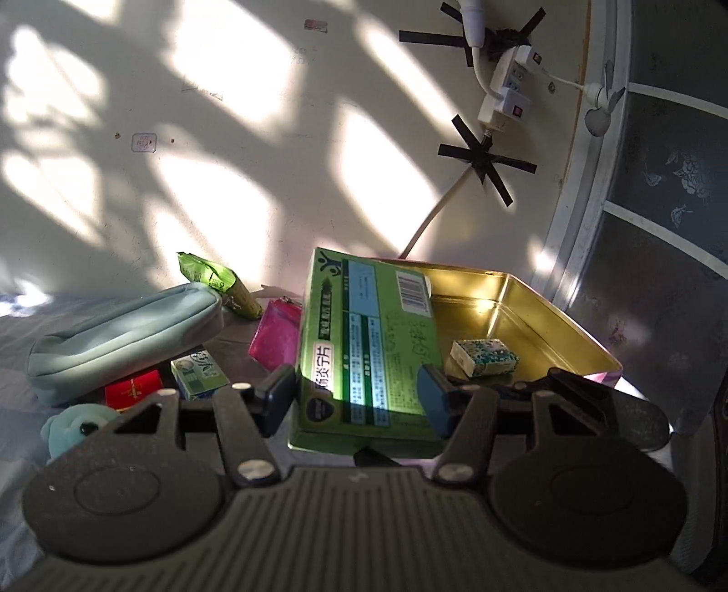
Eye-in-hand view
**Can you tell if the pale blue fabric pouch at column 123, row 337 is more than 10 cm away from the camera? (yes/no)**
yes

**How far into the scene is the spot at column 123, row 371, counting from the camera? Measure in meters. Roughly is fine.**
approx. 0.24 m

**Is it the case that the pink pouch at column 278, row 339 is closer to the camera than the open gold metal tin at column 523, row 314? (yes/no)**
yes

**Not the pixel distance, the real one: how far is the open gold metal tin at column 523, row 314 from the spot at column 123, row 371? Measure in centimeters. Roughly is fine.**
approx. 58 cm

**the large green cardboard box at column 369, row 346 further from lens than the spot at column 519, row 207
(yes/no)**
no

